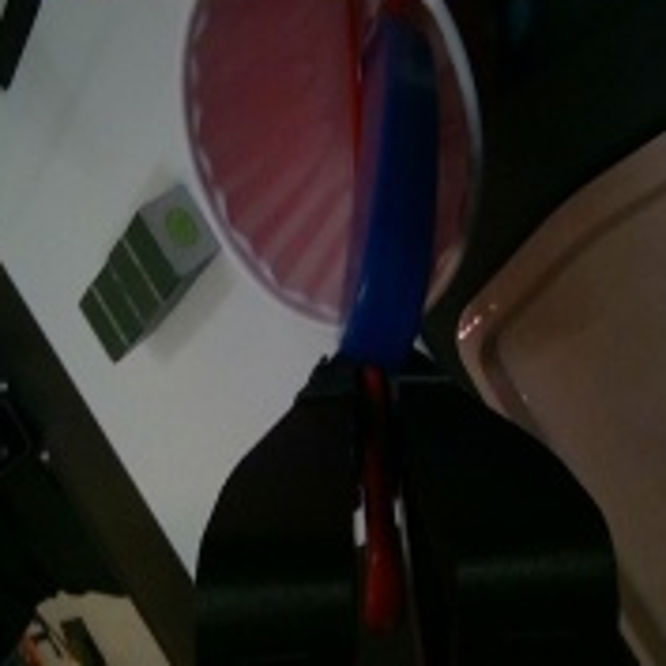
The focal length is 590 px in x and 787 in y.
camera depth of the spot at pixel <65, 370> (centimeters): 48.6
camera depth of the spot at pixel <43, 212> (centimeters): 43.2
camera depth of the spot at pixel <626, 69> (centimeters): 22.7
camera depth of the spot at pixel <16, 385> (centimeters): 53.1
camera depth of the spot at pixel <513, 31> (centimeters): 24.4
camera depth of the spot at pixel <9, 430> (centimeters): 54.5
